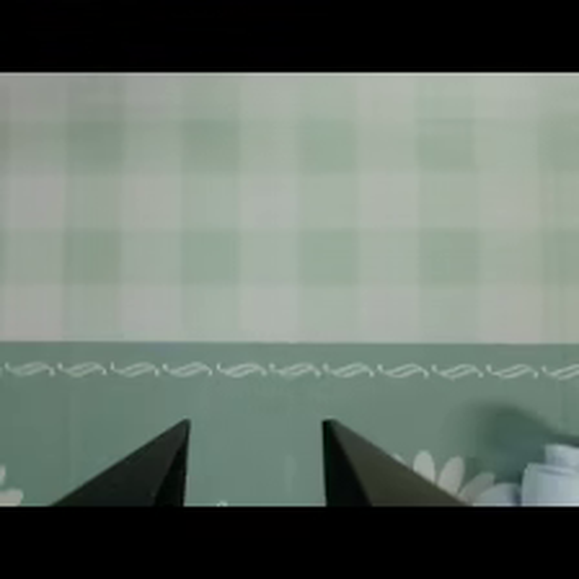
> Less than 730 mm between the lens and the spot at pixel (112, 239)? Reply YES or NO.
YES
> What's the camera depth reading for the spot at pixel (352, 140)? Measure in millimetres. Roughly is fine.
415 mm
> If I'm looking through this camera, how far away is the spot at pixel (65, 239)? Measure in millimetres. Roughly is fine.
414 mm
> Distance of the spot at pixel (233, 360) from the lens? Measure in millimetres. Roughly is fine.
403 mm
> How far do you reckon the spot at pixel (233, 360) is from the spot at pixel (65, 239)? Measure in millimetres. Roughly is fine.
145 mm
